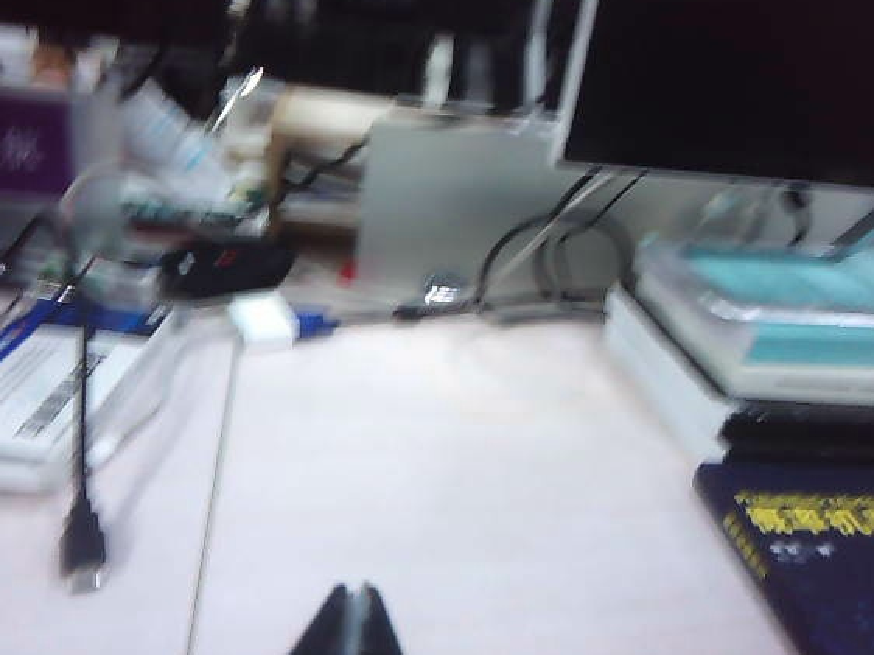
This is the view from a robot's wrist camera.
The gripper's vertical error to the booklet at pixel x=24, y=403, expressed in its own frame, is 16.9 cm down.
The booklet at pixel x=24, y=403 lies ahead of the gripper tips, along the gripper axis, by 28.6 cm.
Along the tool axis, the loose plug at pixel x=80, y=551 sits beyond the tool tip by 18.3 cm.
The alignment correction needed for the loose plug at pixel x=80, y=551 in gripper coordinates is 15.9 cm left and 18.3 cm down.
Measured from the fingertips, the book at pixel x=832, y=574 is 37.8 cm away.
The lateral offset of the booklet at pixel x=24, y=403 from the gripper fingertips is 23.5 cm left.
